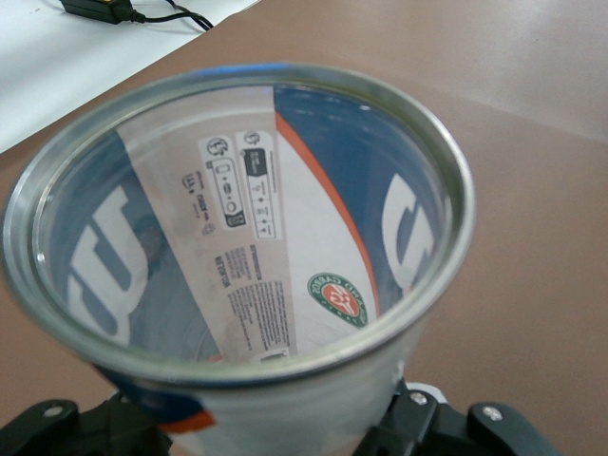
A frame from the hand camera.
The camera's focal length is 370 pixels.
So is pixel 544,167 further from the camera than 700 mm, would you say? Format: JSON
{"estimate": false}
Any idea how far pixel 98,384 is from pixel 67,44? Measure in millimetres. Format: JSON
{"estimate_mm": 492}
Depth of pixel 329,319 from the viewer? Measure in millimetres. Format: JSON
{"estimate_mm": 186}
